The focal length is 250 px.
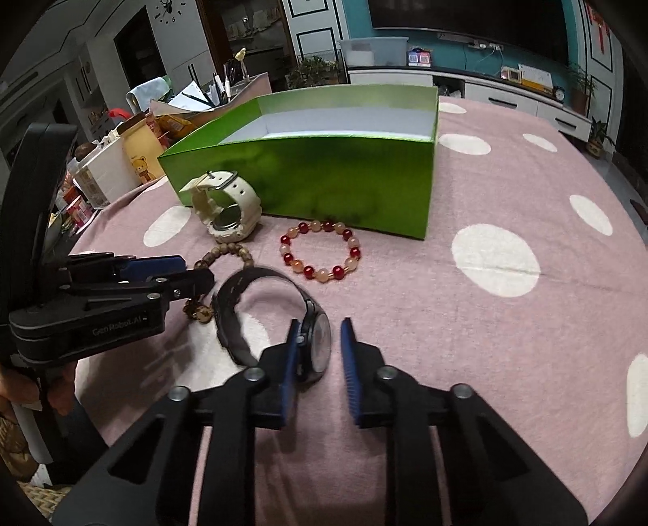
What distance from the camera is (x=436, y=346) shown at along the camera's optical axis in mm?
117

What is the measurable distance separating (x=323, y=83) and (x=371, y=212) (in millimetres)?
2024

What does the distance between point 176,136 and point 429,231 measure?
1.811 ft

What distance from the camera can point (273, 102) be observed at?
32.5cm

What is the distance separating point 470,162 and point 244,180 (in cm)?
24.1

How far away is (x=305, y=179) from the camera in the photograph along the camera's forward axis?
0.17 metres

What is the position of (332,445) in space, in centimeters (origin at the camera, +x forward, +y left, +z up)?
(9.4, -0.6, -8.6)

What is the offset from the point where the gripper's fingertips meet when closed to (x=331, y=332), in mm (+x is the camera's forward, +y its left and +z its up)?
(7, -5, -3)

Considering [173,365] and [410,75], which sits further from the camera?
[410,75]

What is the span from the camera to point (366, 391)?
0.238ft

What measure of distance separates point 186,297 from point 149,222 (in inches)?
7.85

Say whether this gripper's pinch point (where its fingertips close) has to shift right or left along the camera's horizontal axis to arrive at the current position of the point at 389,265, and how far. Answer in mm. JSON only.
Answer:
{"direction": "right", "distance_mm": 44}

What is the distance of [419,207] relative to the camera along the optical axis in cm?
14.7

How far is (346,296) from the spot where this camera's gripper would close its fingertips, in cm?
3.0

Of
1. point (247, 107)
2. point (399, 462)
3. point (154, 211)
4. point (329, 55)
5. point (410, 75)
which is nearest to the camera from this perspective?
point (399, 462)

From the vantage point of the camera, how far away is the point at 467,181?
0.20 meters

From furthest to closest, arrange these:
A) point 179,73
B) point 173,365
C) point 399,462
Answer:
point 179,73 > point 173,365 > point 399,462

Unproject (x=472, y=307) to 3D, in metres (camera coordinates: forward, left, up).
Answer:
(0.126, -0.090, -0.026)

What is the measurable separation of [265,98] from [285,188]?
251mm

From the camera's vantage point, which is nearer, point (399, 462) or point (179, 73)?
point (399, 462)

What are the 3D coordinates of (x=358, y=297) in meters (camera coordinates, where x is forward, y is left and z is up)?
(0.147, -0.023, -0.021)

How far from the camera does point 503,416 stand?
0.08 m

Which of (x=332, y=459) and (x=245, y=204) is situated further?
(x=245, y=204)

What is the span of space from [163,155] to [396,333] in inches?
11.35

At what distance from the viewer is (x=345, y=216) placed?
181 millimetres

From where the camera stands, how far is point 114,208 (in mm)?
320

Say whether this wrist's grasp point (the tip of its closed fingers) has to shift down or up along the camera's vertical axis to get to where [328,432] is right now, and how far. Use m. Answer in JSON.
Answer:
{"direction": "down", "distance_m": 0.045}
